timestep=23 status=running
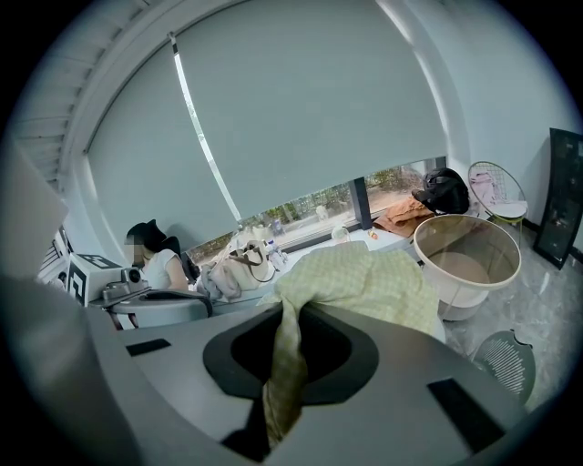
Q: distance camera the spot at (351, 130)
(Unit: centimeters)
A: Looks like 67.2 cm.
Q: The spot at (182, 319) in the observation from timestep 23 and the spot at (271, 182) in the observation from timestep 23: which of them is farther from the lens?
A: The spot at (271, 182) in the observation from timestep 23, it's more distant.
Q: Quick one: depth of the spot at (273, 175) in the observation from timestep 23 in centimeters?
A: The camera is 78.2 cm from the spot at (273, 175) in the observation from timestep 23.
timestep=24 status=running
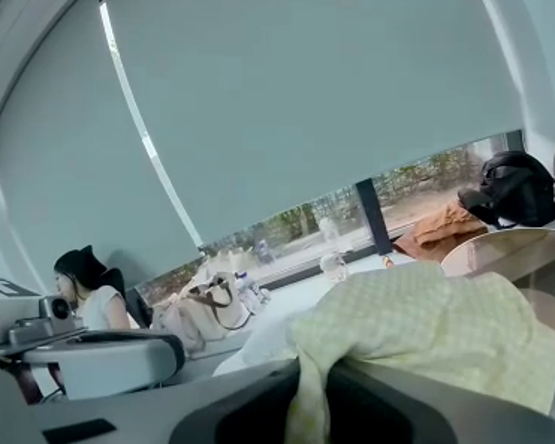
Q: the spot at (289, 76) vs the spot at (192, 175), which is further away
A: The spot at (192, 175) is further.
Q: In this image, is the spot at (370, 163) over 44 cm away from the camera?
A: yes
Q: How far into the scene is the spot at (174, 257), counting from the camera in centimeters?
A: Estimated at 118.6 cm.
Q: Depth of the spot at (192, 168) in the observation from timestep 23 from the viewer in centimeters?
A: Around 73.9 cm.
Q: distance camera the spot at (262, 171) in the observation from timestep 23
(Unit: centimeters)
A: I'd estimate 77.2 cm.
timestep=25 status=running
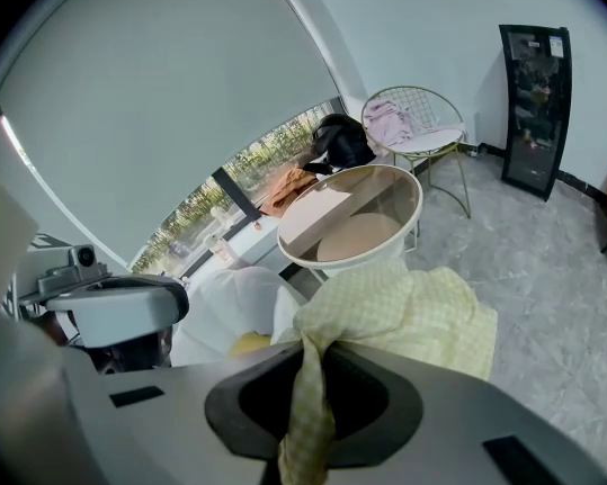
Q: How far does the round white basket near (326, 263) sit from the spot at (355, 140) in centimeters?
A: Around 76.2 cm, point to point.
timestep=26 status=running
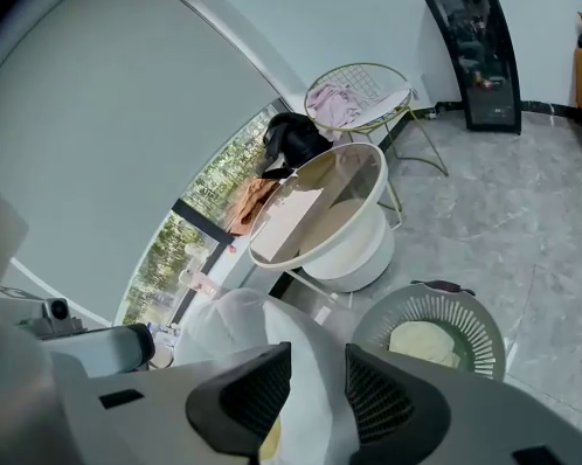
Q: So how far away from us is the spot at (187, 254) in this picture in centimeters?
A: Looks like 120.9 cm.
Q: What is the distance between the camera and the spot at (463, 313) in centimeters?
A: That's 25.5 cm.
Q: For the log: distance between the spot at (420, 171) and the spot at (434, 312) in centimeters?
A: About 95.6 cm apart.
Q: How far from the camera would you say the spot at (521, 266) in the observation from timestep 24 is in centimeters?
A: Roughly 64.0 cm from the viewpoint.
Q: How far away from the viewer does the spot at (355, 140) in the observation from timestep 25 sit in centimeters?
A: Maybe 85.1 cm.
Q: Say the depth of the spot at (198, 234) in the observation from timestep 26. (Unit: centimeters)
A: The depth is 120.4 cm.
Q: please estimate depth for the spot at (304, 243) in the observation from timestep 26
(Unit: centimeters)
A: Depth: 49.5 cm.
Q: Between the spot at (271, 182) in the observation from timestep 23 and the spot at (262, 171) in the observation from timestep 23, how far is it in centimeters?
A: It comes to 8.3 cm.
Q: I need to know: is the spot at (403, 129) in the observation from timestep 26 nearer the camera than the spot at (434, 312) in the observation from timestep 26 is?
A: no
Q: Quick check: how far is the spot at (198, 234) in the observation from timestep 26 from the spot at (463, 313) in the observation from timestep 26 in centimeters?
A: Estimated: 141.7 cm.
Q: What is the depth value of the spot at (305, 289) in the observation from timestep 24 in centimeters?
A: Close to 109.7 cm.
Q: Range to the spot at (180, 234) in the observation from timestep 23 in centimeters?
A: I'd say 92.2 cm.
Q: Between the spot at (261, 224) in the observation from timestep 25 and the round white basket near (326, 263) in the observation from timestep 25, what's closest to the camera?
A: The round white basket near (326, 263) in the observation from timestep 25, I think.
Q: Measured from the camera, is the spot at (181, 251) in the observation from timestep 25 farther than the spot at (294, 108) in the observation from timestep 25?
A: yes
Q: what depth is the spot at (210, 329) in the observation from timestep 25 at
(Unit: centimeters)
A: 77.8 cm or so.
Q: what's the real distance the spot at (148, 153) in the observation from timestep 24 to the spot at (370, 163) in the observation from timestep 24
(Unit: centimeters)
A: It's about 103.2 cm.
